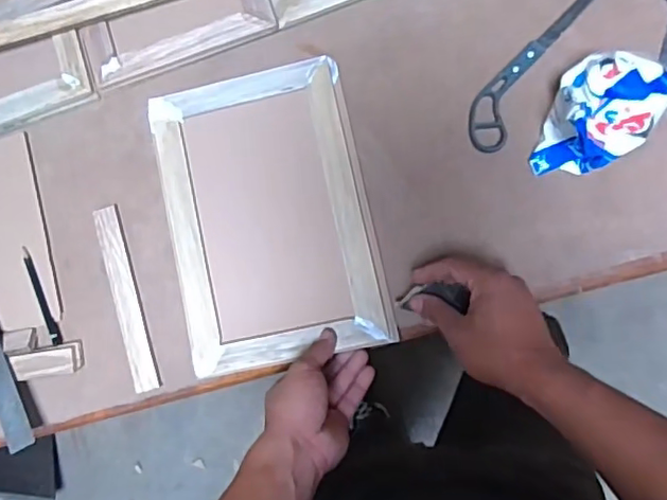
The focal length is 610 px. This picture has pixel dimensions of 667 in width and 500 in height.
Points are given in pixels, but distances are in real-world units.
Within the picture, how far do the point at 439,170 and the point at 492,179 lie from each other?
52 millimetres

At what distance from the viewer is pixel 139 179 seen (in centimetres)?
64.5

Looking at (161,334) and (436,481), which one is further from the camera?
(161,334)

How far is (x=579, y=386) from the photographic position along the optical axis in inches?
18.47

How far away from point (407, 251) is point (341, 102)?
169 mm

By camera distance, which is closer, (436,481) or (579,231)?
(436,481)

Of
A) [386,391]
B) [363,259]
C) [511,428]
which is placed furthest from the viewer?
[386,391]

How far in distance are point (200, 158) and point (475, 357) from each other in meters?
0.337

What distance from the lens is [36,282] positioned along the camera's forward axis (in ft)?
2.066

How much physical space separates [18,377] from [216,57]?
1.314ft

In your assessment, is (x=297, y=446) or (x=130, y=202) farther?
(x=130, y=202)

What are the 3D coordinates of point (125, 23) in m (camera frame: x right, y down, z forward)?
(-0.225, -0.245, 0.636)

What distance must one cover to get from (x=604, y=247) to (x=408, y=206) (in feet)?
0.618

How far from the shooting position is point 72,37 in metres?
0.639

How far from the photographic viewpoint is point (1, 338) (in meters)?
0.614

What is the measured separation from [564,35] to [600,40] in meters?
0.035

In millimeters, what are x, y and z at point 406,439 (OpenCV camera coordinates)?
(152, 403, 1330)

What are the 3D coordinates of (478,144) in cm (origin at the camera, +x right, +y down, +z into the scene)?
(14.3, -10.5, 62.4)

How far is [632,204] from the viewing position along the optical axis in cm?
61.8

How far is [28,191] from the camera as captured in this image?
25.29 inches

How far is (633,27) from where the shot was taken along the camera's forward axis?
24.79 inches

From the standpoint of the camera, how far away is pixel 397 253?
2.030ft

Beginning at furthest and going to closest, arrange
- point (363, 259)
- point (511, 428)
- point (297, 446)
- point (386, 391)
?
point (386, 391) → point (511, 428) → point (363, 259) → point (297, 446)
